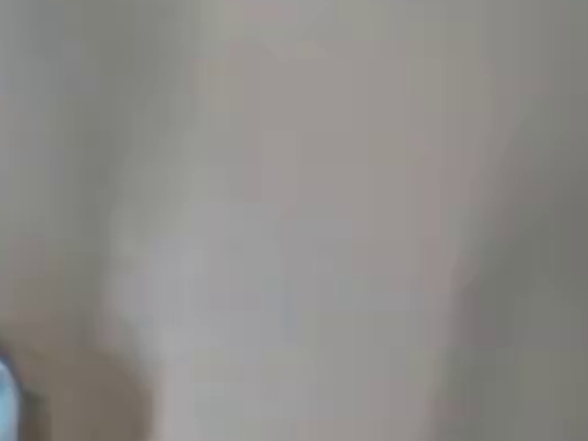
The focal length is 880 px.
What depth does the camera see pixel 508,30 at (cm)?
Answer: 38.5 cm
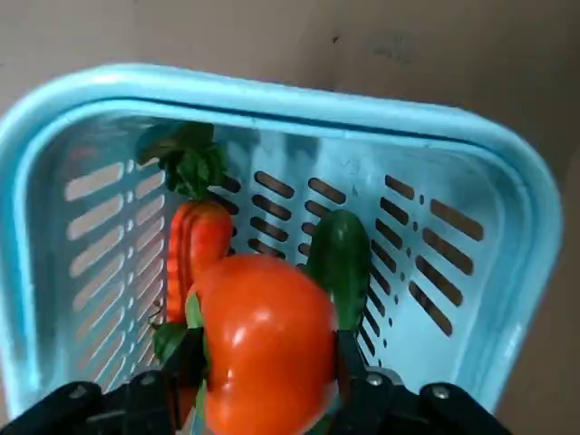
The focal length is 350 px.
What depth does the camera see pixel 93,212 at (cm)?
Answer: 16.3 cm
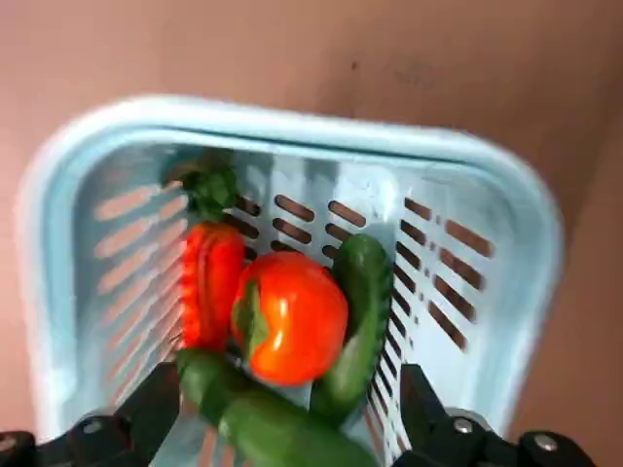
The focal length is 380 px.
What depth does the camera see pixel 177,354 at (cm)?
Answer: 26.8 cm
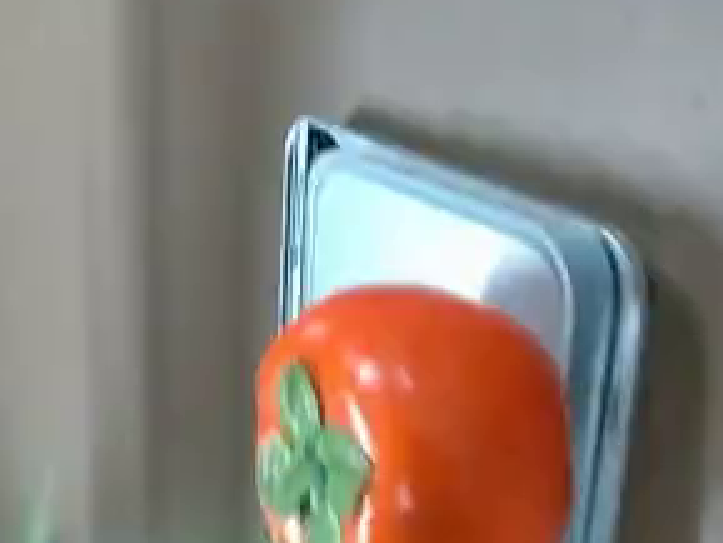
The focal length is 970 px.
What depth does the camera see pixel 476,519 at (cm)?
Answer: 21.1 cm
